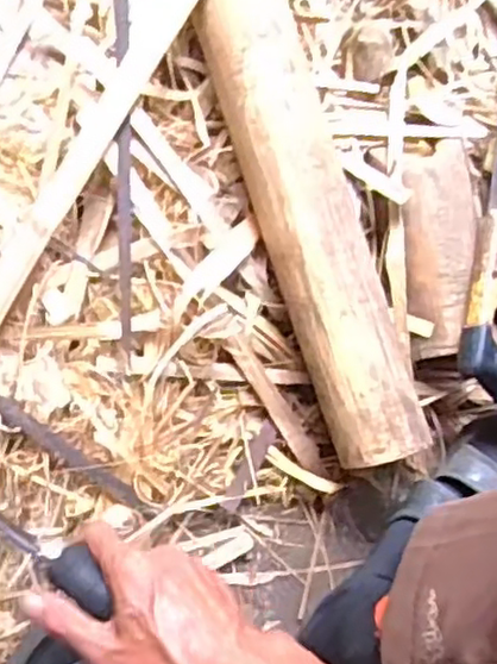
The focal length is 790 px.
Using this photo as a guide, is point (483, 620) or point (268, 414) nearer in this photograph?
point (483, 620)

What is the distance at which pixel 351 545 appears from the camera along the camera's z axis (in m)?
0.644

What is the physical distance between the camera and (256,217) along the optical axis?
2.025 ft

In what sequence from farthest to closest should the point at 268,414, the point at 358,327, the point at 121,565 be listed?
1. the point at 268,414
2. the point at 358,327
3. the point at 121,565

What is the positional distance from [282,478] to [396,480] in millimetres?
103

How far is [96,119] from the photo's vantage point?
1.953 feet

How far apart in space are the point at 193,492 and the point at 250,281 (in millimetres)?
174

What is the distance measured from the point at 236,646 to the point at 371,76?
1.527ft

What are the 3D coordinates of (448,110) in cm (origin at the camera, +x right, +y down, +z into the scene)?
(17.0, -18.7, 66.9)

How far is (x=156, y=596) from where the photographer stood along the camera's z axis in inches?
16.84

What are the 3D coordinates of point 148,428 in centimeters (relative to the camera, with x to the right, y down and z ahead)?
(-7.7, 7.6, 61.2)

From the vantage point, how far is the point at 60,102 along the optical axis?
2.035ft

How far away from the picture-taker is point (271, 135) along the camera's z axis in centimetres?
58.7

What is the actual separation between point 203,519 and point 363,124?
0.354 meters

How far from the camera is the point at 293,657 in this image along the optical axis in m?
0.406

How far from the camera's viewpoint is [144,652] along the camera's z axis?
1.361 feet

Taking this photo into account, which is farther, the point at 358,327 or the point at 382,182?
the point at 382,182

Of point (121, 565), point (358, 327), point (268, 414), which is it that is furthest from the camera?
point (268, 414)

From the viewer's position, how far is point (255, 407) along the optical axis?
63.0cm

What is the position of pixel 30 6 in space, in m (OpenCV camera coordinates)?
(-0.174, -0.260, 0.662)

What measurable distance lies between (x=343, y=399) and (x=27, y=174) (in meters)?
0.296

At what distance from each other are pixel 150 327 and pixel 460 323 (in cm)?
24.3

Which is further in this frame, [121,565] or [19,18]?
[19,18]
